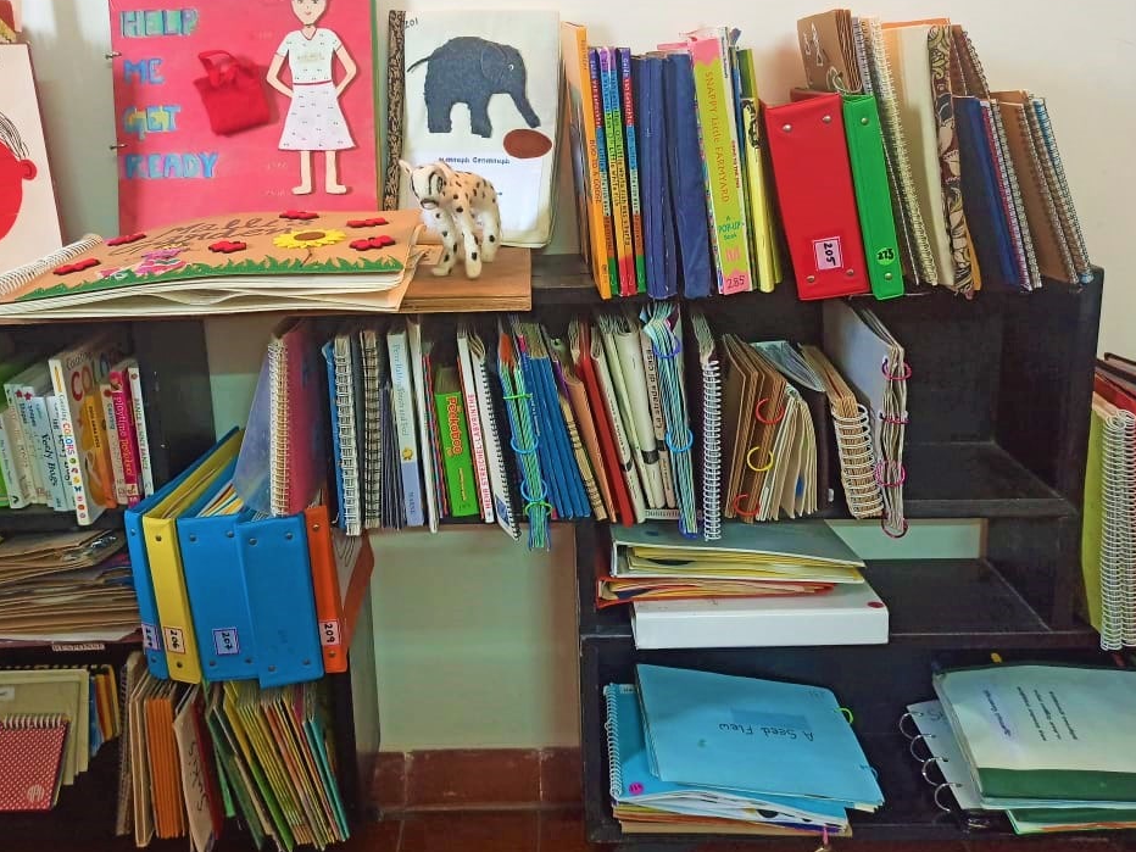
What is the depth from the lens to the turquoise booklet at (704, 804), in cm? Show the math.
Opposite edges: (610, 803), (846, 809)
True span across the view ≈ 33.3 cm
Span in pixels = √((846 − 610)² + (809 − 803)²) = 236 px
Focal length ≈ 1010 px
Distance = focal length × true span / span in pixels = 1010 × 33.3 / 236 = 142.5 cm
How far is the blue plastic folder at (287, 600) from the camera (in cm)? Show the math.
Opposite edges: (270, 516), (291, 685)
True span across the view ≈ 23.5 cm
Span in pixels = √((291 − 270)² + (685 − 516)²) = 170 px
Distance = focal length × true span / span in pixels = 1010 × 23.5 / 170 = 139.6 cm
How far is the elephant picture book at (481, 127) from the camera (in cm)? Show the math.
Opposite edges: (506, 10), (506, 245)
True span across the view ≈ 34.6 cm
Span in pixels = 245 − 10 = 235 px
Distance = focal length × true span / span in pixels = 1010 × 34.6 / 235 = 148.7 cm
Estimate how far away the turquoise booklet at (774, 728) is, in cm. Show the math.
Opposite edges: (643, 727), (868, 759)
True span across the view ≈ 33.9 cm
Span in pixels = √((868 − 643)² + (759 − 727)²) = 227 px
Distance = focal length × true span / span in pixels = 1010 × 33.9 / 227 = 150.8 cm
